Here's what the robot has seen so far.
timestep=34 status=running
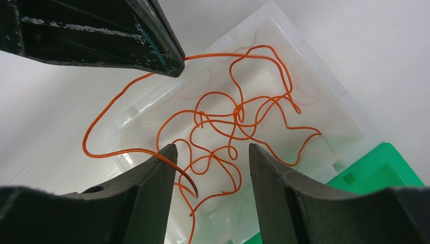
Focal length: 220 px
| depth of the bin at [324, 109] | 21.7 centimeters |
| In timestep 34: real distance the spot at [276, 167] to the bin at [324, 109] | 14.8 centimeters |
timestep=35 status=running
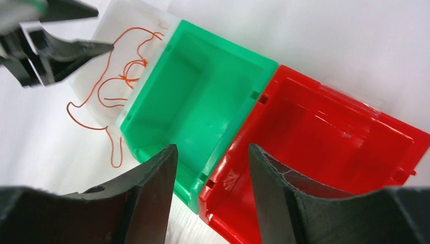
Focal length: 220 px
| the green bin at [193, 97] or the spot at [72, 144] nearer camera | the green bin at [193, 97] |
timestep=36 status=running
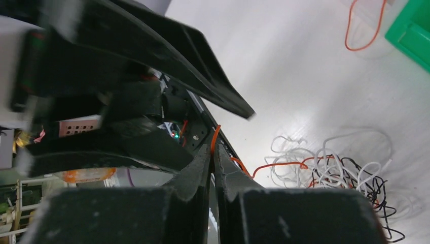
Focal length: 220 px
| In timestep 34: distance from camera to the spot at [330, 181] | 13.9 centimeters |
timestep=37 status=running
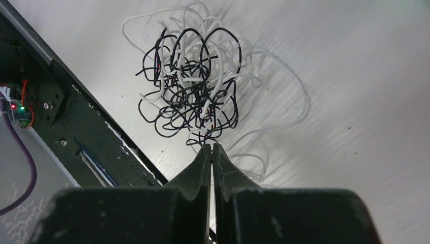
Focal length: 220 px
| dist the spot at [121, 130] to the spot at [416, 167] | 28.5 centimeters |
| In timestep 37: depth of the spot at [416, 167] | 15.8 centimeters |
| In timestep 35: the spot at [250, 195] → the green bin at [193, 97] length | 15.0 centimeters |
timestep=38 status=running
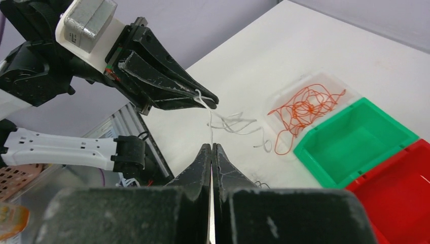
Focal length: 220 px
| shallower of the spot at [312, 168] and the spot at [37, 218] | the spot at [312, 168] |
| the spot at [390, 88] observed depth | 52.9 centimeters |
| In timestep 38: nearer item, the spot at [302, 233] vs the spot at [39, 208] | the spot at [302, 233] |
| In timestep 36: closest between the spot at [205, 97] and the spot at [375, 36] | the spot at [205, 97] |
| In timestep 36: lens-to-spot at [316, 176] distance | 30.7 centimeters |
